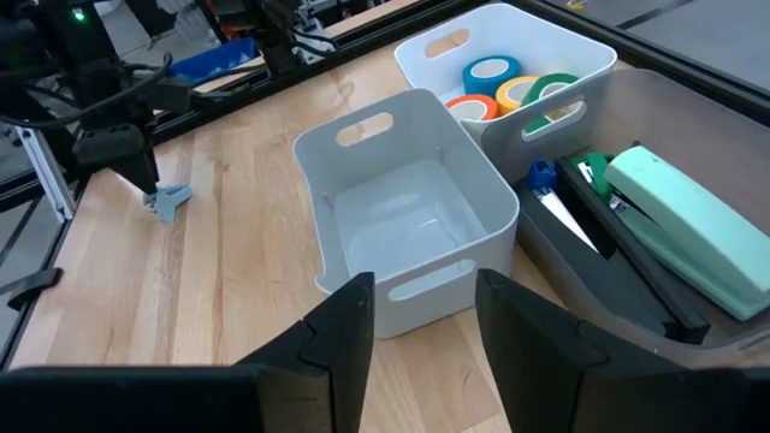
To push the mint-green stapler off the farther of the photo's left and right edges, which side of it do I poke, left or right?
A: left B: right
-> B
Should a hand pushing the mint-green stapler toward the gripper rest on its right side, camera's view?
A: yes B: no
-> A
